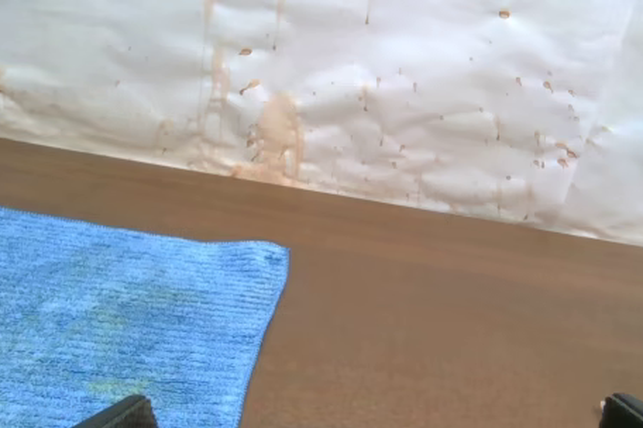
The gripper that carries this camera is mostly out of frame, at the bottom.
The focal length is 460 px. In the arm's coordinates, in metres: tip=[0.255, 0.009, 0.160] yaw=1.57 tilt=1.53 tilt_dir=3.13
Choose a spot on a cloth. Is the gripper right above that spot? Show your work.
Cloth: at (66, 324)
Where the gripper would land: below the image
Gap right in the image ≈ -0.201 m
Gap up in the image ≈ 0.180 m
Image right, in the arm's axes = (cos(yaw), sin(yaw)) = (cos(1.57), sin(1.57)) = (0.001, 1.000)
Image up, in the arm's axes = (-sin(yaw), cos(yaw)) = (-1.000, 0.001)
Move = gap right · image right + gap up · image up = -0.201 · (0.001, 1.000) + 0.180 · (-1.000, 0.001) = (-0.180, -0.201) m
New position = tip + move = (0.255, 0.009) + (-0.180, -0.201) = (0.075, -0.192) m
Length of the move = √((-0.180)² + (-0.201)²) = 0.270 m
Lined up (within 0.02 m)? 0.270 ≥ 0.02, so no
